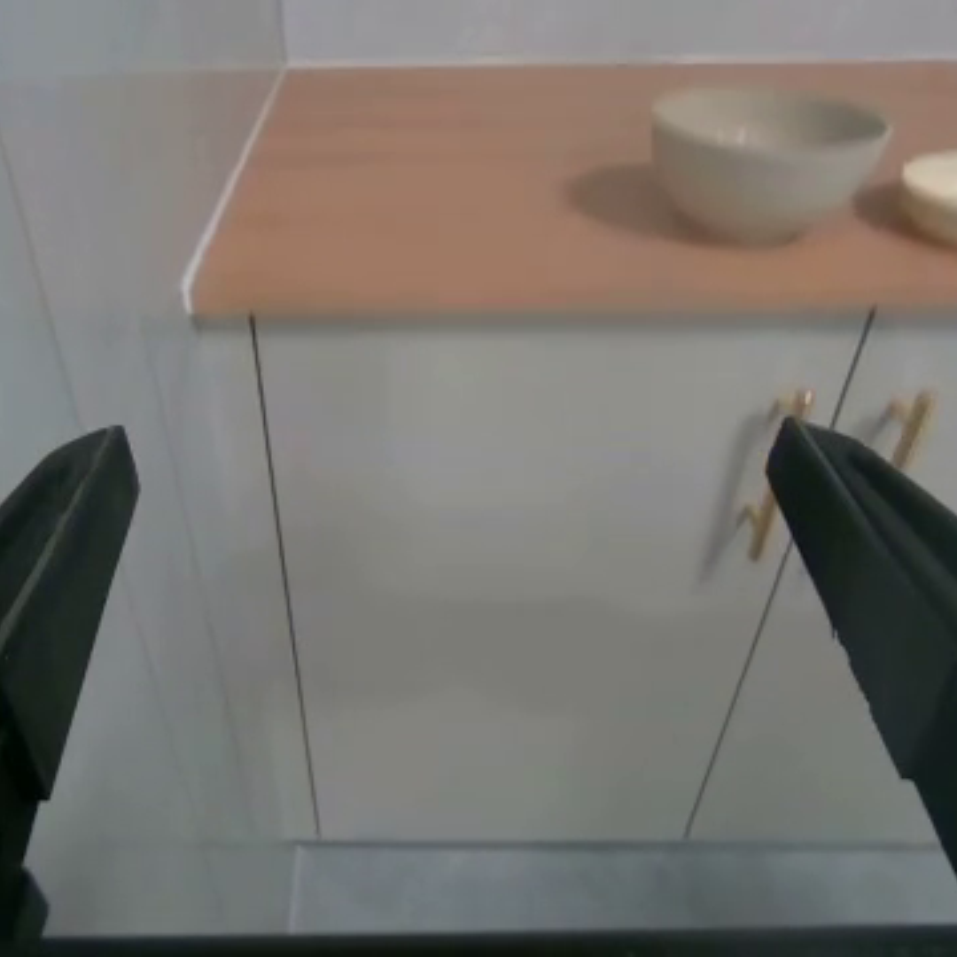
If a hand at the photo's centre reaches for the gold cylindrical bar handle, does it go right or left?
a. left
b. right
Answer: b. right
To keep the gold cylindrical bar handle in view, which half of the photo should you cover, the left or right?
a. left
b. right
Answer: a. left
